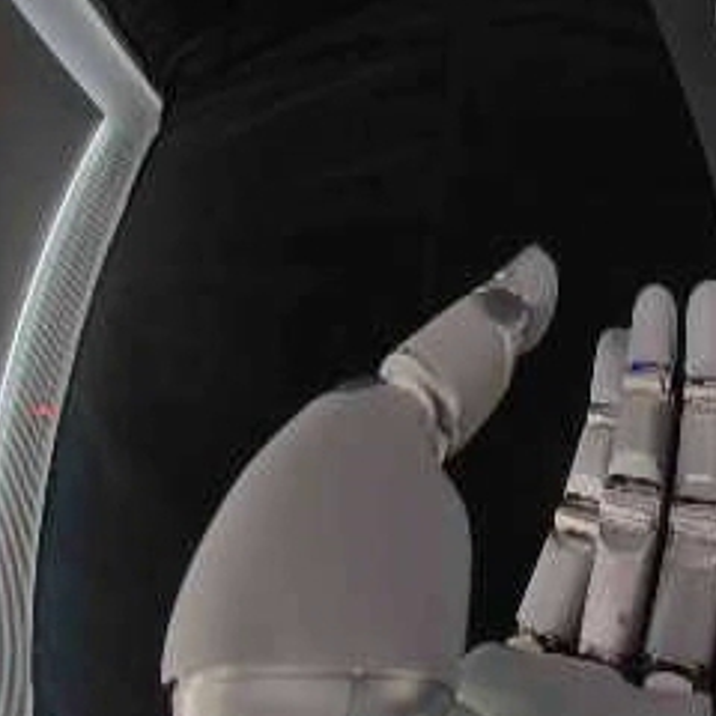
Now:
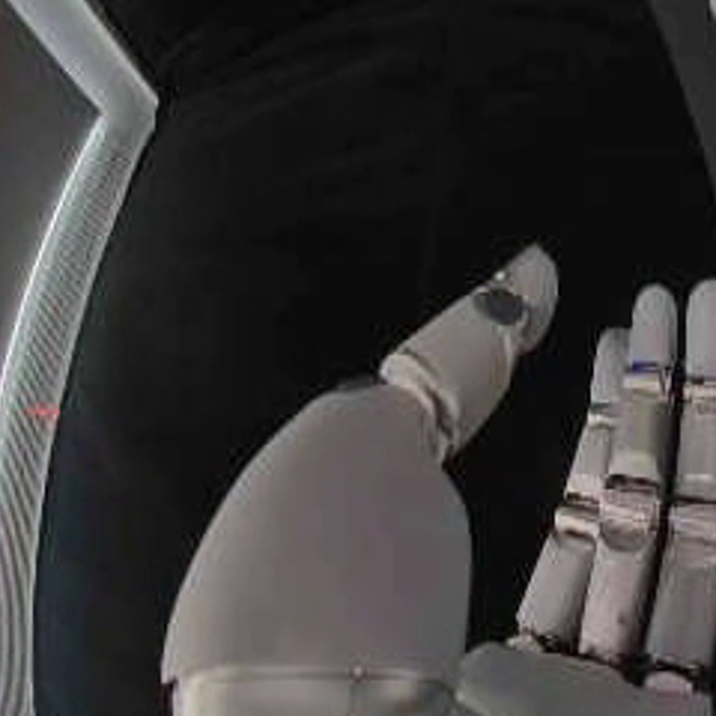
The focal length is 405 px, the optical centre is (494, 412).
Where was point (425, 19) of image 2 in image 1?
[428, 25]
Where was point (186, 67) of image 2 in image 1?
[189, 71]
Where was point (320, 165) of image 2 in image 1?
[323, 170]
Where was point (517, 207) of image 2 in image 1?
[519, 214]
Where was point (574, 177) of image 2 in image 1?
[576, 184]
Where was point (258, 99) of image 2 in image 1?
[261, 103]
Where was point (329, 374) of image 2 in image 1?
[329, 374]
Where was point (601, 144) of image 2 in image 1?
[603, 152]
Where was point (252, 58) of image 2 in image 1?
[255, 62]
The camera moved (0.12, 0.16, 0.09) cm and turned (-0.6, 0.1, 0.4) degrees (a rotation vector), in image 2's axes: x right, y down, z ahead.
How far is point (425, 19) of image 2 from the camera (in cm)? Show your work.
Match in image 1: (428, 25)
Lens distortion: too large to triangulate
Estimated depth ≈ 85.2 cm
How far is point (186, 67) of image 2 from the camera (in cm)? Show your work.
Match in image 1: (189, 71)
Lens distortion: too large to triangulate
Estimated depth ≈ 101.7 cm
